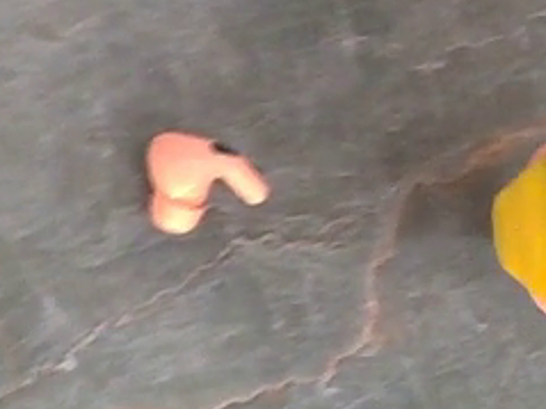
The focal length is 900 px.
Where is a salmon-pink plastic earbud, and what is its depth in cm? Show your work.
Position in the image: (195, 181)
Opposite edges: (148, 193), (244, 155)
Size in the image = sqrt((244 - 148)^2 + (193 - 155)^2) = 103 px
Physical size ≈ 2.3 cm
Distance from the camera = focal length * physical size / size in the image = 900 * 2.3 / 103 = 20.1 cm
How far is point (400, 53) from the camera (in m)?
0.246
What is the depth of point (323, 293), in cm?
22.8
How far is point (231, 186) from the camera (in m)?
0.211
